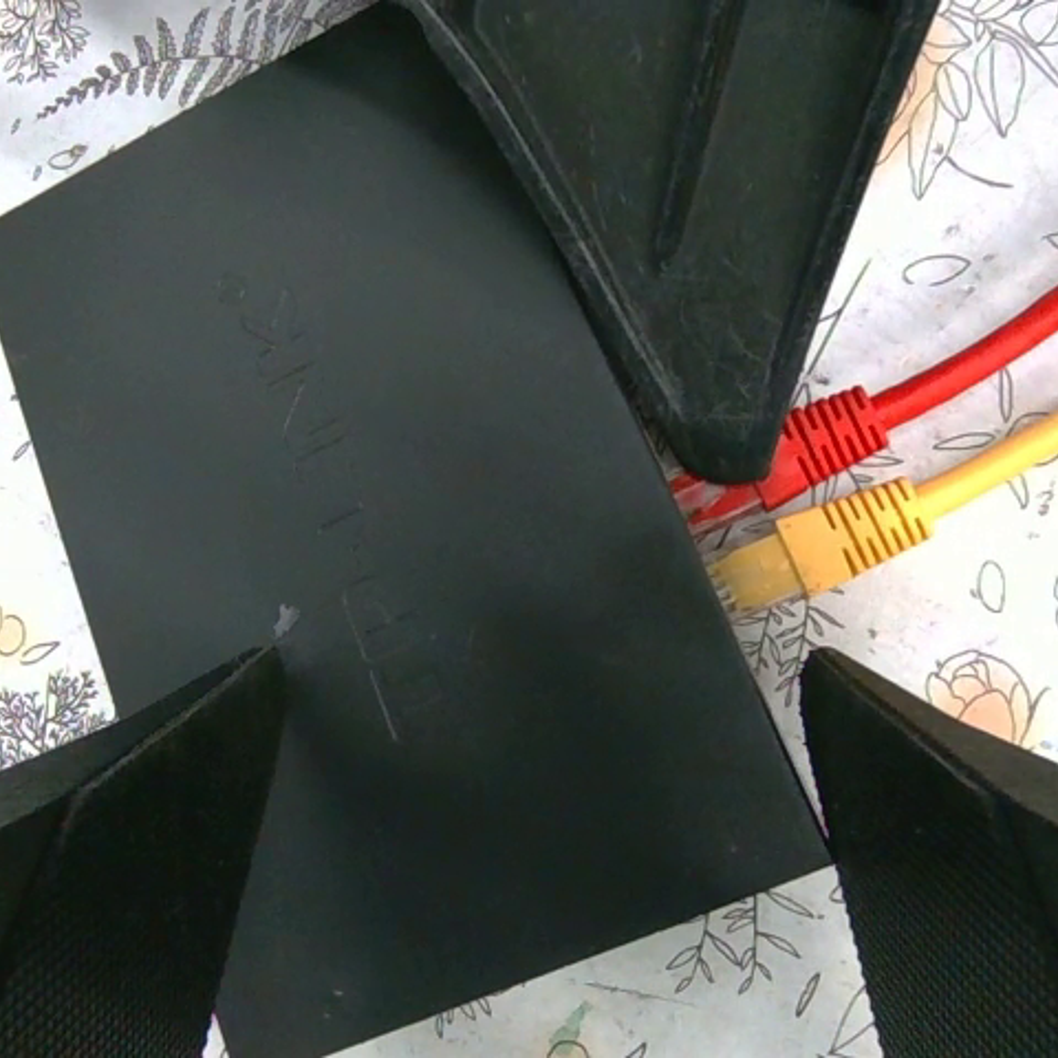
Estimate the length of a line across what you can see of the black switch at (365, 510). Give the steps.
Real span ≈ 15.9 cm
Edges: (212, 99), (538, 975)
Span in the image = sqrt((538 - 212)^2 + (975 - 99)^2) = 935 px
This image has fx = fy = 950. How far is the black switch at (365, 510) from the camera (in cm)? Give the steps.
Depth = focal length * real span / span in the image = 950 * 15.9 / 935 = 16.2 cm
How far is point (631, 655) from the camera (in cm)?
14.1
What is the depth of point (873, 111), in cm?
11.5
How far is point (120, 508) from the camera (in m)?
0.163
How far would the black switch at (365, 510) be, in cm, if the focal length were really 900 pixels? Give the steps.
Depth = focal length * real span / span in the image = 900 * 15.9 / 935 = 15.3 cm
